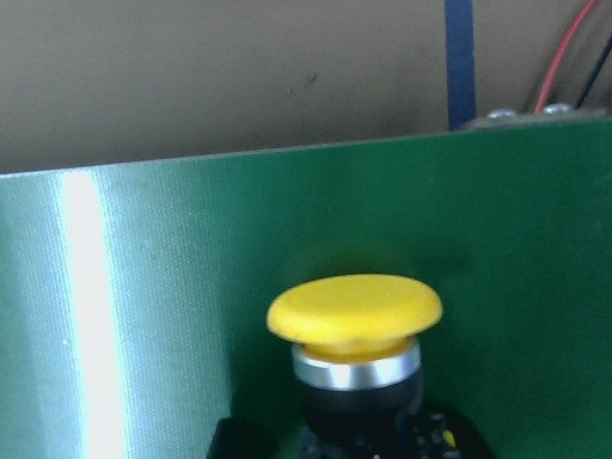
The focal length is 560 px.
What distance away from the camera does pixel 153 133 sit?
220 millimetres

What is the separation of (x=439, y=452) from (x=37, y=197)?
122mm

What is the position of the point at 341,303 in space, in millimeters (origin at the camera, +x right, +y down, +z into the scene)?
(8, 17, 126)

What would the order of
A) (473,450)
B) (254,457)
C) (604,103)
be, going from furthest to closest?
(604,103), (254,457), (473,450)

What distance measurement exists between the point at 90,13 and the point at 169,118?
5.1 centimetres

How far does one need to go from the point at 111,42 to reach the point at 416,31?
11.8cm

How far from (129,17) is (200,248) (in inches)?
4.60

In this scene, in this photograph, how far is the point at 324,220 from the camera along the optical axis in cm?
14.8

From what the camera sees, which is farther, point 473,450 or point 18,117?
point 18,117

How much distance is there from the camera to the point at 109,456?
0.509 feet

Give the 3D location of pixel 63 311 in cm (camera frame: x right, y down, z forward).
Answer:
(-6.8, 2.3, 15.4)

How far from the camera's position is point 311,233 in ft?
0.49

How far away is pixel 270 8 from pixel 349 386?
15.3 cm

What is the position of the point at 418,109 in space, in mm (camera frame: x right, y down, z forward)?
(43, -46, 214)

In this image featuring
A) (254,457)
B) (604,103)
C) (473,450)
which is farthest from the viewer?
(604,103)

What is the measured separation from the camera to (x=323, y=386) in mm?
124

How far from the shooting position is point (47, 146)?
22.2 cm

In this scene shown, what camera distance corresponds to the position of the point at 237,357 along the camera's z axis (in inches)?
5.98

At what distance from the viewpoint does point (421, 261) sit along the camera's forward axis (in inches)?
5.81

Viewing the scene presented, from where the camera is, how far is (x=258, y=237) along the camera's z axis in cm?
15.0

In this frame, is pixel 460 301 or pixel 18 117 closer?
pixel 460 301

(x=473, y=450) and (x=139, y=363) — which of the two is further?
(x=139, y=363)

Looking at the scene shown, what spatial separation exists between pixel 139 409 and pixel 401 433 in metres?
0.07
